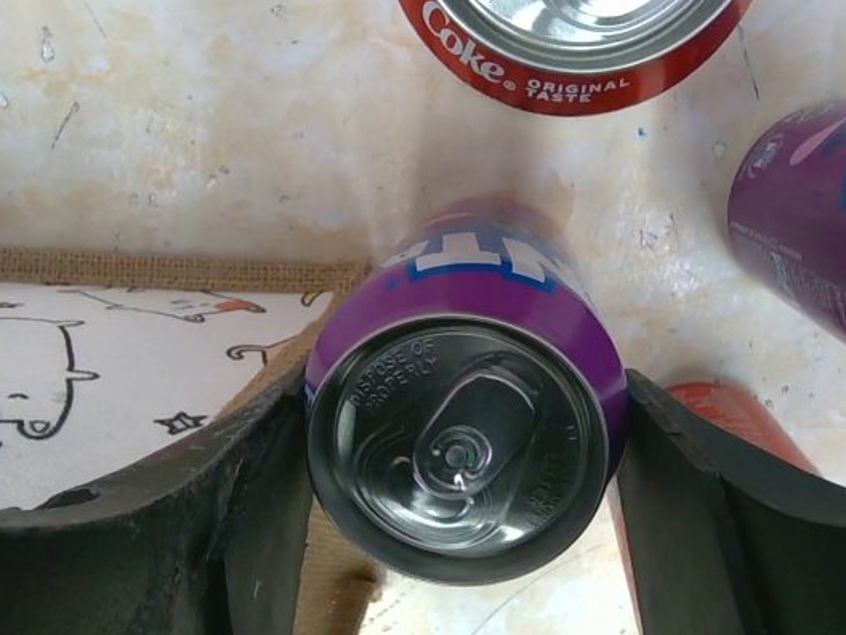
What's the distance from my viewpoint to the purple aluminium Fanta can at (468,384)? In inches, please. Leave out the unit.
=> 4.3
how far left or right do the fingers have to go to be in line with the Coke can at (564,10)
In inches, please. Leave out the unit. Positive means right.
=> 0.6
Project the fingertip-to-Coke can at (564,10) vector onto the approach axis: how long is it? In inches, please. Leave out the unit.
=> 0.4
